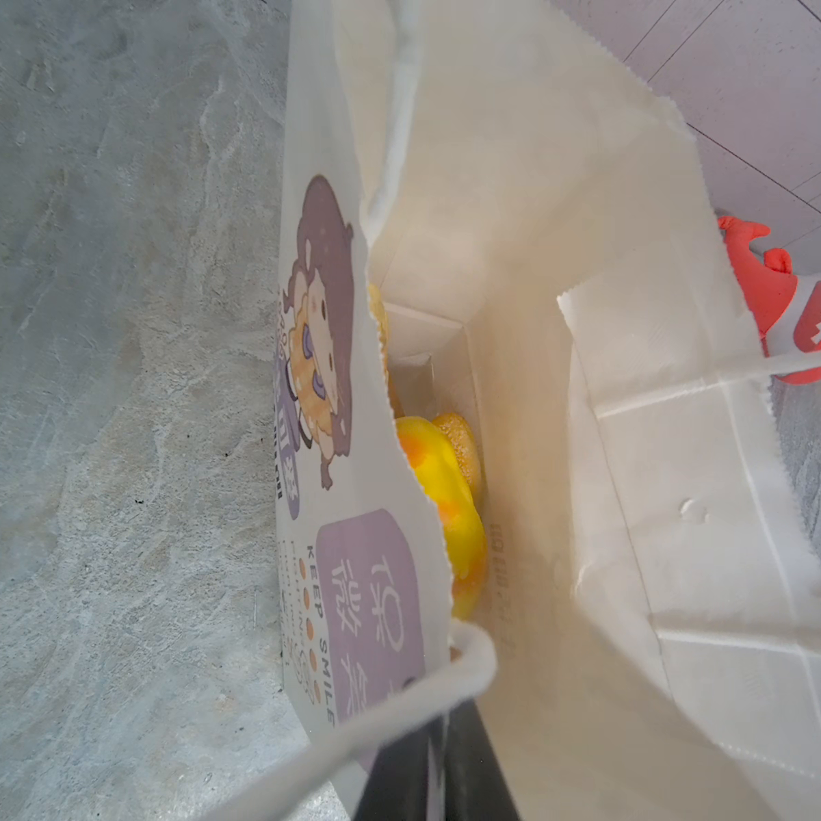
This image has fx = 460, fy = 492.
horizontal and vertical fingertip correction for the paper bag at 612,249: right 3.0 inches, up 2.5 inches
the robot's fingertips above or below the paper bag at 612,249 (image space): below
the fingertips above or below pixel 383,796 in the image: above
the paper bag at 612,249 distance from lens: 7.6 inches
